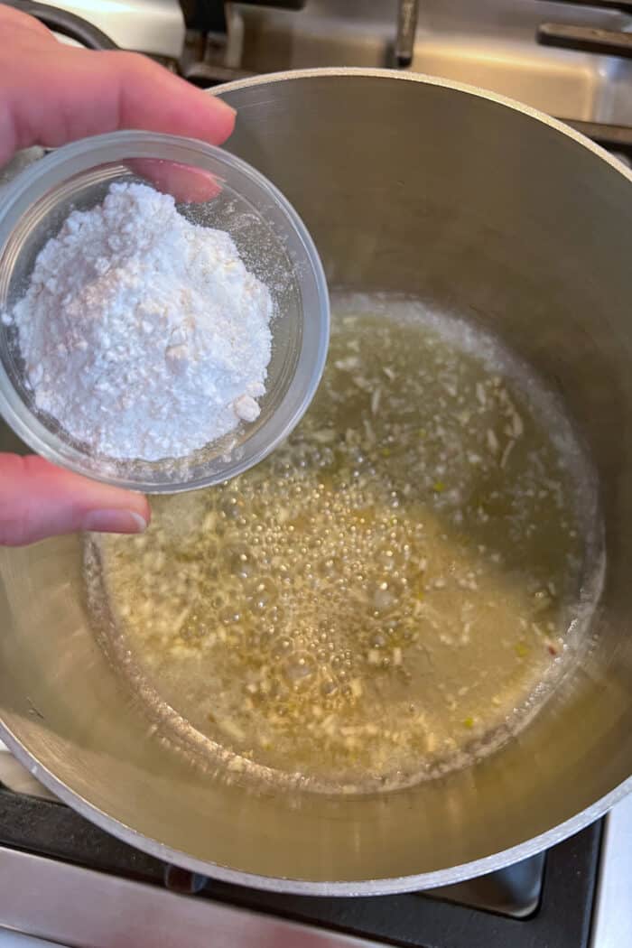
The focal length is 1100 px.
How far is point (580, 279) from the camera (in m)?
0.261
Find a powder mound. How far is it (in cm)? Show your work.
Pixel: (143, 329)
Edges: (88, 210), (198, 448)
Apparent size = √((198 - 88)² + (448 - 210)²) = 262 px
Actual size ≈ 4.9 cm
Distance = focal length · actual size / apparent size = 1100 · 4.9 / 262 = 20.6 cm
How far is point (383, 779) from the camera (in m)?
0.256
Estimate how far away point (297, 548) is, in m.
0.273
